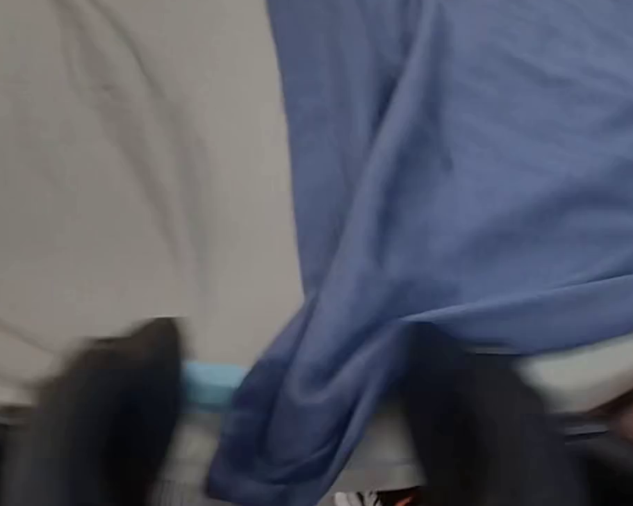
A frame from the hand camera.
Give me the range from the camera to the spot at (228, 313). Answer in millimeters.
About 147 mm.
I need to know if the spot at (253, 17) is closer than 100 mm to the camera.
nope
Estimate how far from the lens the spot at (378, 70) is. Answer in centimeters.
Depth: 21.4 cm.
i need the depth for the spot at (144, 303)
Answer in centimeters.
The depth is 14.8 cm.
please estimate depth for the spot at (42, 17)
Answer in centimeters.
Close to 25.2 cm.
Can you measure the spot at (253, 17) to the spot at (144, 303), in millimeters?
About 217 mm apart.
